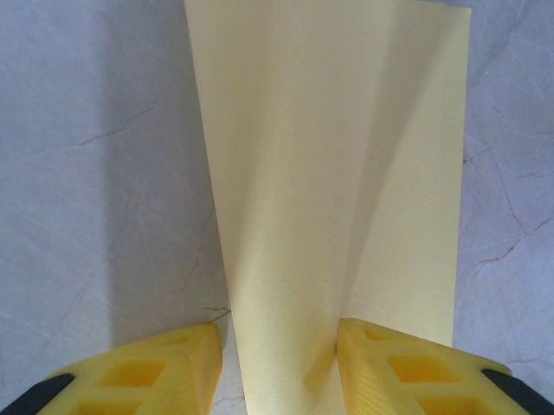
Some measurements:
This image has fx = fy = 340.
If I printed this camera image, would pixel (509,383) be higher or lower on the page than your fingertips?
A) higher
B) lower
B) lower
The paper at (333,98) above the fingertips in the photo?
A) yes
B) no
A) yes
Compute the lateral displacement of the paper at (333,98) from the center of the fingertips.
1.6 cm to the right
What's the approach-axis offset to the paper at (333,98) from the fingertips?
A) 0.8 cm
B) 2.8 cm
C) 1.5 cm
B) 2.8 cm
